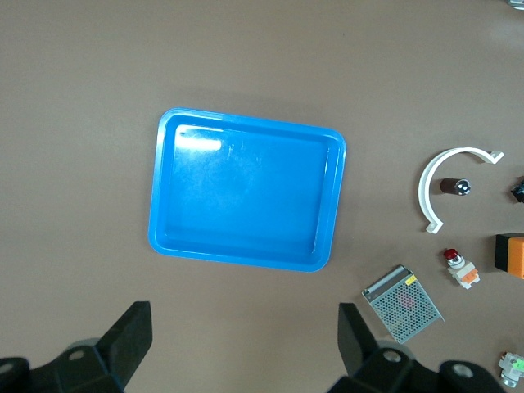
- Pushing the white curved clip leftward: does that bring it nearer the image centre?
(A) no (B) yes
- (B) yes
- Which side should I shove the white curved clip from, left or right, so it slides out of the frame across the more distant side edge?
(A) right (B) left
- (A) right
